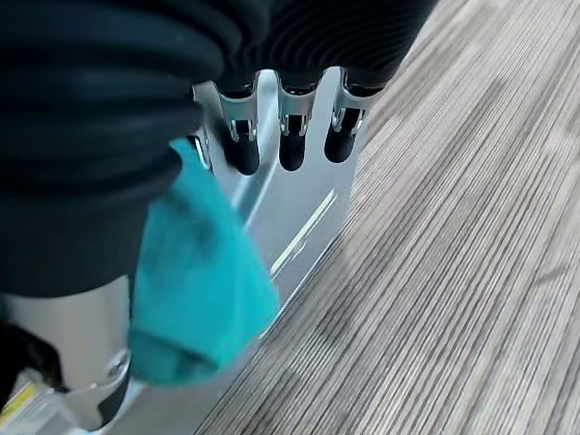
Of the spot at pixel (359, 202) and the spot at pixel (56, 314), the one in front from the camera's view is the spot at pixel (56, 314).
Between the spot at pixel (155, 222) and the spot at pixel (224, 169), the lens is nearest to the spot at pixel (155, 222).
The camera sees the spot at pixel (256, 157) at a depth of 163 mm.
Out of the spot at pixel (238, 269) and the spot at pixel (386, 303), closest to the camera is the spot at pixel (238, 269).
distance from the spot at pixel (224, 169) to the spot at pixel (386, 303) is roughly 263 mm
